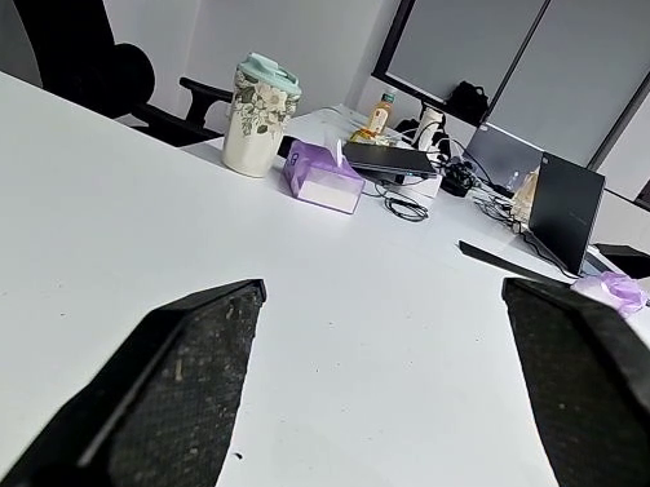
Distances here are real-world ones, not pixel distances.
Between the spot at pixel 149,169 and the spot at pixel 163,255, the distance is 18 centimetres.
As the crow flies, the spot at pixel 639,292 to the spot at pixel 377,442 is 72 centimetres.
In this image, the depth of the spot at pixel 163,255 is roughly 34 centimetres.
The range from the camera to the spot at pixel 376,457 is 23 centimetres.
The distance from the camera to the spot at pixel 399,207 is 78 centimetres.
